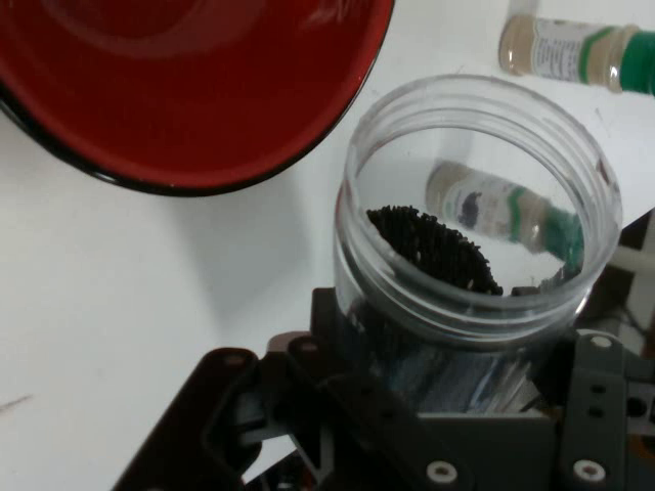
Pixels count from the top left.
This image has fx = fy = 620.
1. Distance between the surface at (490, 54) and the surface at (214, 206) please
approximately 20.9 cm
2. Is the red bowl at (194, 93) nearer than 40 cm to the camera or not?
yes
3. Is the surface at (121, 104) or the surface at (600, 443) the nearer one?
the surface at (600, 443)
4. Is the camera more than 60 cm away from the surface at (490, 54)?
no
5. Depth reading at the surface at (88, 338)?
approximately 25.7 cm
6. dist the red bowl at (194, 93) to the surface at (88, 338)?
approximately 11.1 cm
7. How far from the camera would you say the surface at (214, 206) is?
approximately 27.8 cm
